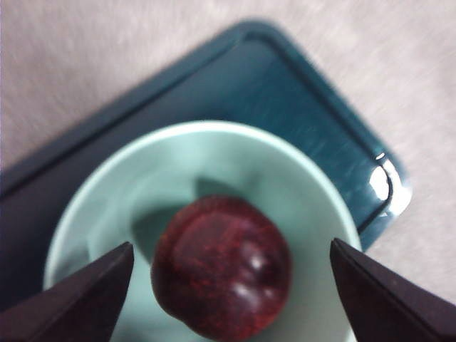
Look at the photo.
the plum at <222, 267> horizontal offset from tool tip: 5 mm to the left
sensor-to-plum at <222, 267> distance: 128 mm
